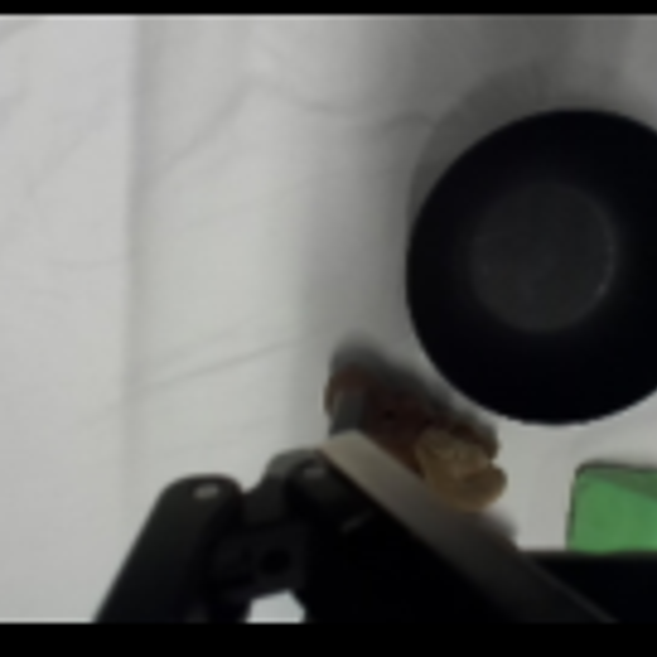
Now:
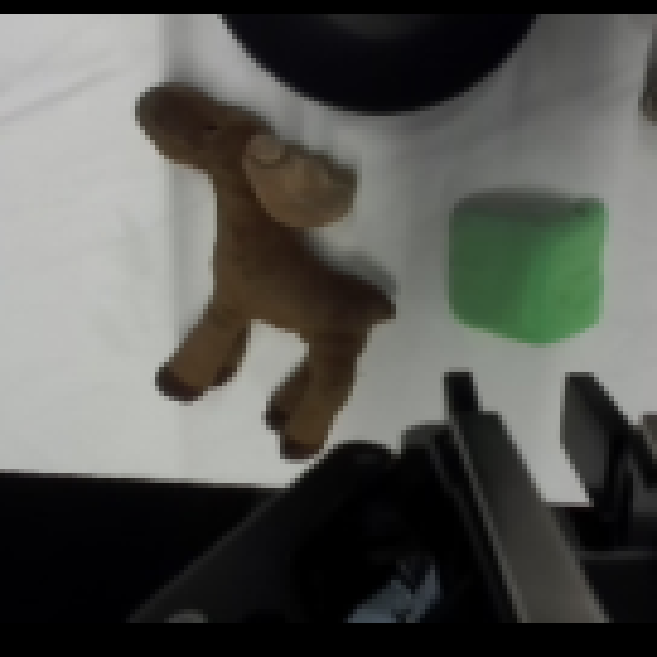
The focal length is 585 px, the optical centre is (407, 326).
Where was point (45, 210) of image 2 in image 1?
[209, 451]
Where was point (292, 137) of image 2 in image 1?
[440, 402]
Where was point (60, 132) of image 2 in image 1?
[234, 389]
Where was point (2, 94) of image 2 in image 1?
[189, 356]
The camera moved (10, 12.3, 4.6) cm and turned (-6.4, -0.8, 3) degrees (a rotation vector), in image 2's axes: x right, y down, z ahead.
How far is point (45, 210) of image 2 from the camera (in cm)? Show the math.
Same point in image 1: (209, 451)
Lens distortion: small
Without the rotation = (209, 451) rotated by (6.4, 0.8, -3) degrees = (227, 393)
Shift in y = 393 − 210 = 183 px
Pixels from centre = 393 − 326 = 67 px
Depth = (focal length × move down − pixels from centre × move ahead) ÷ shift = (585 × 12.3 − 67 × 4.6) ÷ 183 = (7195.5 − 308.2) ÷ 183 = 6887.3 ÷ 183 = 37.6 cm
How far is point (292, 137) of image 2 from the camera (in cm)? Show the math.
Same point in image 1: (440, 402)
Lens distortion: small
Without the rotation = (440, 402) rotated by (6.4, 0.8, -3) degrees = (450, 334)
Shift in y = 334 − 137 = 197 px
Pixels from centre = 334 − 326 = 8 px
Depth = (focal length × move down − pixels from centre × move ahead) ÷ shift = (585 × 12.3 − 8 × 4.6) ÷ 197 = (7195.5 − 36.8) ÷ 197 = 7158.7 ÷ 197 = 36.3 cm
